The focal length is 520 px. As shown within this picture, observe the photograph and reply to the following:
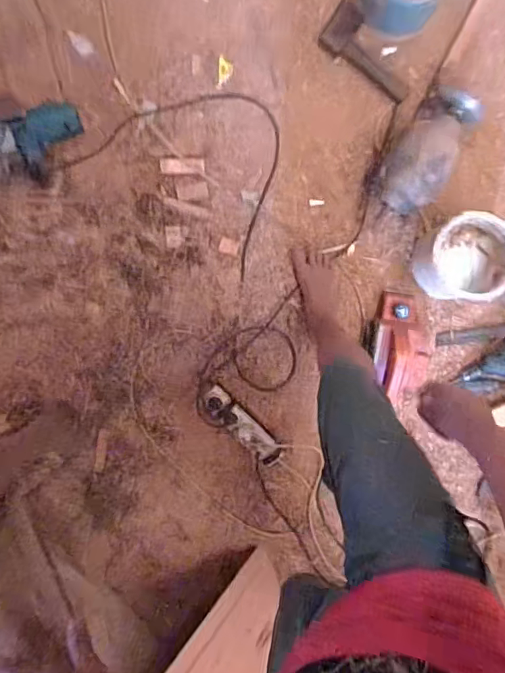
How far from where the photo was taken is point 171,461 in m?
1.468

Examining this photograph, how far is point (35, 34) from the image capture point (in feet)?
4.657

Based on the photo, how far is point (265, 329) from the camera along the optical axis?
1.351m

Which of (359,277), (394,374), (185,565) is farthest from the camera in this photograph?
(185,565)

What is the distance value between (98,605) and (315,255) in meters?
1.130

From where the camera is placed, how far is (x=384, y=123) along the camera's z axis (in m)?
1.284

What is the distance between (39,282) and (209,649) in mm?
1000

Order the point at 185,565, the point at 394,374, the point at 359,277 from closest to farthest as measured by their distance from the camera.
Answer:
1. the point at 394,374
2. the point at 359,277
3. the point at 185,565

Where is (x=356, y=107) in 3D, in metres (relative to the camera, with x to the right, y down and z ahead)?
(0.260, -0.572, 1.293)

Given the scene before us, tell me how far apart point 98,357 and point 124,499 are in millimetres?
412

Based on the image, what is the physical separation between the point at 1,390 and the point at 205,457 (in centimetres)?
54.7

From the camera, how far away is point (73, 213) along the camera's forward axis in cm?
137.1

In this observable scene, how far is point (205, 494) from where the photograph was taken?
1475mm

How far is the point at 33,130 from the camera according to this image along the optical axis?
4.140 ft

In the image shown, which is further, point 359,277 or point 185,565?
point 185,565

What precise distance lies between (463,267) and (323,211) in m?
0.375

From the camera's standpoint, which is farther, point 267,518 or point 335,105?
point 267,518

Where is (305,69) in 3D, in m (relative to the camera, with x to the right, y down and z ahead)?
(0.133, -0.661, 1.291)

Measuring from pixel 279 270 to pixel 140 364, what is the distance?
0.447 meters

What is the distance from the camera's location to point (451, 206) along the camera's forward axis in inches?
50.70

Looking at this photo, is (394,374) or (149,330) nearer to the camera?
(394,374)

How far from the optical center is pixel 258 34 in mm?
1299

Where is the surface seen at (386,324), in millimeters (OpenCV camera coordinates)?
(325, -27, 1244)
